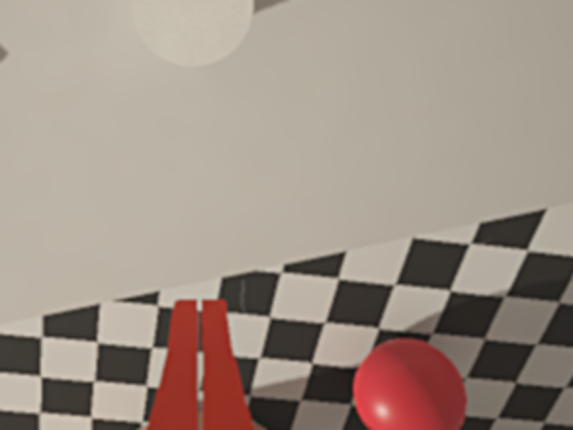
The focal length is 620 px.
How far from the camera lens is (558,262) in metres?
0.246

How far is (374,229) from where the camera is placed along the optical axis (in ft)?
0.746

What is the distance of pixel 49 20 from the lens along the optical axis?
0.173m

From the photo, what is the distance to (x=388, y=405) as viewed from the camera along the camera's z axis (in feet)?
0.750

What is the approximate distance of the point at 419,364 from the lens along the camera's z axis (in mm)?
232

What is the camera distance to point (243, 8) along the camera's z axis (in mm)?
151

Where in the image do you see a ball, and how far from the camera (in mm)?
[409, 395], 226 mm

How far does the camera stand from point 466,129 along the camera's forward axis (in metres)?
0.211
